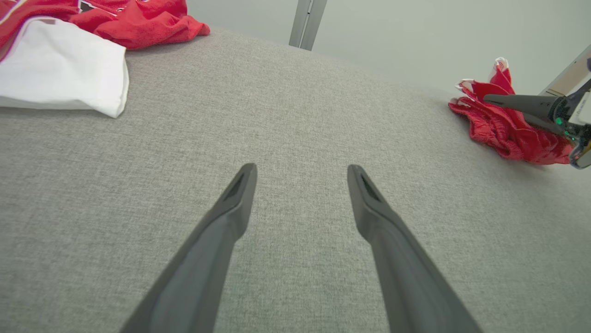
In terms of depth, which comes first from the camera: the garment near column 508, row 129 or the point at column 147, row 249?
Should be the point at column 147, row 249.

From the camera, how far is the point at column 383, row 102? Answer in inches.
The depth is 11.7 in.

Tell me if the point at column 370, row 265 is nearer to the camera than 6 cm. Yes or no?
No.

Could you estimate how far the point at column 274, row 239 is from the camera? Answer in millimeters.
Maybe 143 mm.

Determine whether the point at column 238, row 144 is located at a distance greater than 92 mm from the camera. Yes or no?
Yes.

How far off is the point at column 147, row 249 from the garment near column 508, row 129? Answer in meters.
About 0.395 m, straight-line.

